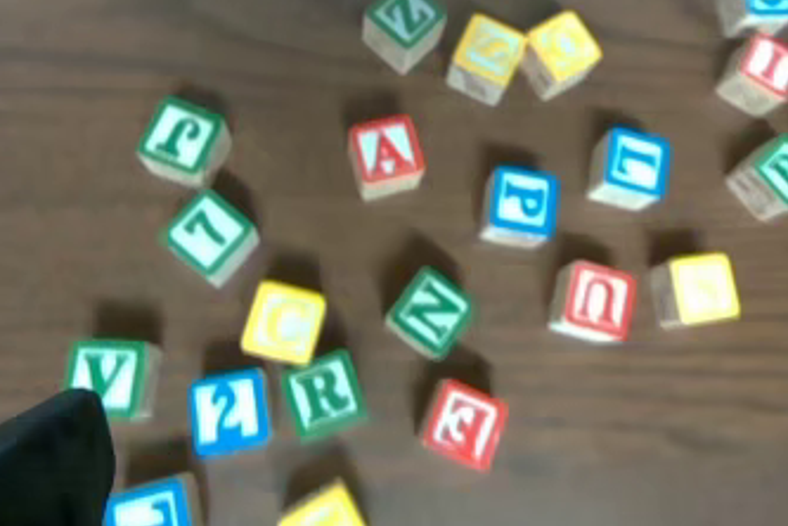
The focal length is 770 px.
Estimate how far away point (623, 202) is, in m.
0.394
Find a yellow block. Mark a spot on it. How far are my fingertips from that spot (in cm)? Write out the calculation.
Where the fingertips would meet: pixel (469, 434), depth ≈ 9.5 cm
Yellow block: pixel (285, 325), depth ≈ 33.0 cm
Ahead = object depth - fingertip depth = 33.0 - 9.5 = 23.5 cm
Right of the fingertips ≈ -8.1 cm
Down from the fingertips ≈ 3.7 cm
Straight-line distance = √(ahead² + right² + down²) = √(23.5² + (-8.1)² + 3.7²) = 25.1 cm
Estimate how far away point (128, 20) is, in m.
0.388
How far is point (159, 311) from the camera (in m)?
0.351
